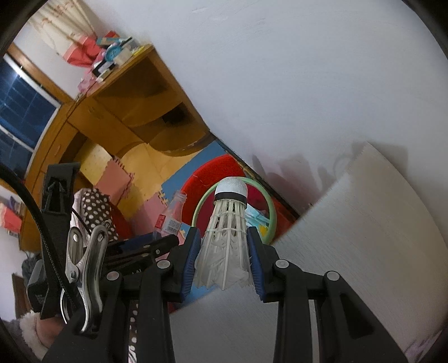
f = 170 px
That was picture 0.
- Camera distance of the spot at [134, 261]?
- 4.6 inches
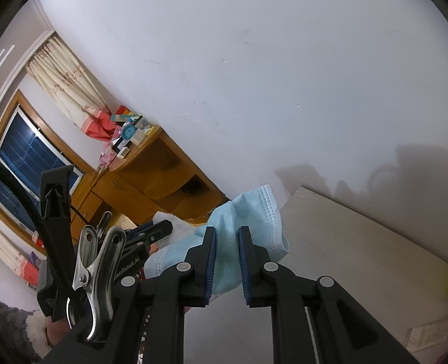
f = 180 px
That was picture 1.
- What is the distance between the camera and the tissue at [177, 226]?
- 8.8 inches
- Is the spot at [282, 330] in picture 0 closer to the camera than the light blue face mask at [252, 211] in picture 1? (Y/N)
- Y
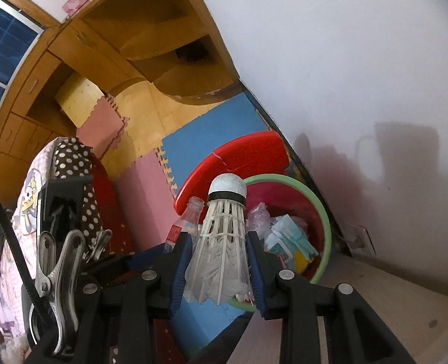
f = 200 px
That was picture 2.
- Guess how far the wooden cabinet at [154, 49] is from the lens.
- 25.8 inches
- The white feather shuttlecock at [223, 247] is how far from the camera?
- 4.2 inches
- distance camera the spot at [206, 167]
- 16.2 inches
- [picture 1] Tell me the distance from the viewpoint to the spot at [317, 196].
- 10.7 inches
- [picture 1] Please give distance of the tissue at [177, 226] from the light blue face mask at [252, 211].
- 4.8 inches
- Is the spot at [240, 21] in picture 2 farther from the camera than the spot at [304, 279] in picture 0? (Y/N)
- Y
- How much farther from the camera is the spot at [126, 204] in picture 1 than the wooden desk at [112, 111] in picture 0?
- 26.9 inches
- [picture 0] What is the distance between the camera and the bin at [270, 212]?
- 16.5 inches
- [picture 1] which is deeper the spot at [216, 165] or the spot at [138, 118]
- the spot at [138, 118]
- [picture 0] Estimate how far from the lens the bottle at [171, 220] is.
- 8.2 inches
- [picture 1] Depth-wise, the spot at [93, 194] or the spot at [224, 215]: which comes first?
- the spot at [224, 215]
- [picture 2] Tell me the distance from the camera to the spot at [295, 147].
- 27.0 inches
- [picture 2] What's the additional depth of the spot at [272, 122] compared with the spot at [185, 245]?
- 27.6 inches
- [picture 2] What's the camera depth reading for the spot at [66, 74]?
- 45.2 inches
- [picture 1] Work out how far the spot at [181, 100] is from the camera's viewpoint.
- 15.4 inches
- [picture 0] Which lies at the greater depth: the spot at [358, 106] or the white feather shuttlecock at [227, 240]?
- the spot at [358, 106]
